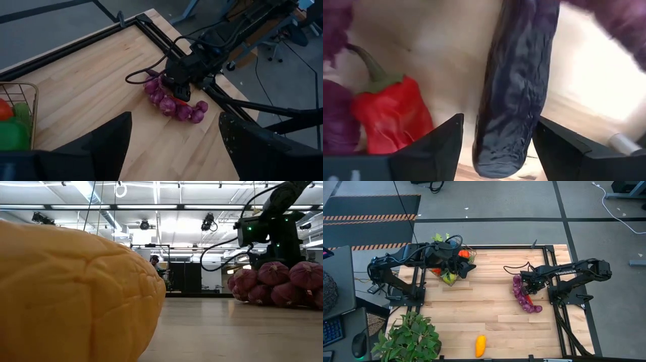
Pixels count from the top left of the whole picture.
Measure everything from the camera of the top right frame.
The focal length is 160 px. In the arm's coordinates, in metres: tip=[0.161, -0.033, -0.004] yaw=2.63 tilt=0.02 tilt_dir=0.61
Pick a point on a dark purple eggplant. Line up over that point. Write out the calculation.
Dark purple eggplant: at (517, 80)
Going straight down, the gripper lands at: (499, 119)
Gap right in the picture ≈ 0.007 m
Gap up in the picture ≈ 0.033 m
Picture right, in the arm's axes = (cos(yaw), sin(yaw)) = (cos(2.63), sin(2.63)) = (-0.872, 0.490)
Picture up, in the arm's axes = (-sin(yaw), cos(yaw)) = (-0.490, -0.872)
Move = gap right × picture right + gap up × picture up = 0.007 × (-0.872, 0.490) + 0.033 × (-0.490, -0.872) = (-0.022, -0.025) m
New position = tip + move = (0.161, -0.033) + (-0.022, -0.025) = (0.139, -0.058) m
Distance to move = √((-0.022)² + (-0.025)²) = 0.033 m
Lined up to begin with (within 0.02 m)? 0.033 ≥ 0.02, so no
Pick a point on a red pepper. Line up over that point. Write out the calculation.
Red pepper: at (393, 115)
Going straight down, the gripper lands at: (499, 119)
Gap right in the picture ≈ -0.058 m
Gap up in the picture ≈ 0.012 m
Picture right, in the arm's axes = (cos(yaw), sin(yaw)) = (cos(2.63), sin(2.63)) = (-0.872, 0.490)
Picture up, in the arm's axes = (-sin(yaw), cos(yaw)) = (-0.490, -0.872)
Move = gap right × picture right + gap up × picture up = -0.058 × (-0.872, 0.490) + 0.012 × (-0.490, -0.872) = (0.045, -0.039) m
New position = tip + move = (0.161, -0.033) + (0.045, -0.039) = (0.206, -0.072) m
Distance to move = √(0.045² + (-0.039)²) = 0.060 m
Lined up to begin with (within 0.02 m)? 0.060 ≥ 0.02, so no
